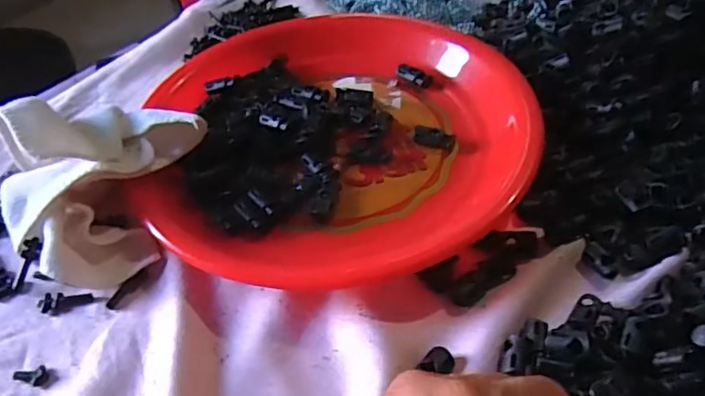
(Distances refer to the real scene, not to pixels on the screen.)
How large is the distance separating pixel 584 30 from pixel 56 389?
399 millimetres

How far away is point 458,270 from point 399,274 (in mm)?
36

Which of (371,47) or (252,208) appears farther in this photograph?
(371,47)

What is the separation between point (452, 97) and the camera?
414 millimetres

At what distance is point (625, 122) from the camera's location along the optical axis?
37.4cm

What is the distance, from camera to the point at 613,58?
1.298ft

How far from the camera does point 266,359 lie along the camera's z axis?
0.288 metres

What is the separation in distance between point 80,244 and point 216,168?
9.1 cm

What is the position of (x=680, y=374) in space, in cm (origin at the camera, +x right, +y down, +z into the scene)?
(14.5, 7.8, 26.0)

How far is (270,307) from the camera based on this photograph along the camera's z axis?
0.306 m

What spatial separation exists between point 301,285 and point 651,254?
192mm

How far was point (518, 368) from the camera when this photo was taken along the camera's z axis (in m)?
0.273

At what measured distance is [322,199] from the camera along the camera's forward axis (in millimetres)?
345

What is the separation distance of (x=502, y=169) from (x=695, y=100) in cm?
16.0

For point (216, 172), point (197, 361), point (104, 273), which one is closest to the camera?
point (197, 361)

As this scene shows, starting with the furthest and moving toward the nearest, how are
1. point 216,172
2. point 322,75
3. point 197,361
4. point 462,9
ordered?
point 462,9 > point 322,75 > point 216,172 > point 197,361

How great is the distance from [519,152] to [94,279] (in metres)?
0.259

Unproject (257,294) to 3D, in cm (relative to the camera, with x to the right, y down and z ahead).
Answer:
(-5.2, 5.3, 31.4)

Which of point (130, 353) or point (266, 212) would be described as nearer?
point (130, 353)

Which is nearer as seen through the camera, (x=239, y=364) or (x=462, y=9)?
(x=239, y=364)

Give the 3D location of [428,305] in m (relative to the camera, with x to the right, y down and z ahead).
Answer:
(0.040, 0.057, 0.308)

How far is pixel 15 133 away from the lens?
300 mm

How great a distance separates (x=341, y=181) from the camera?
355mm
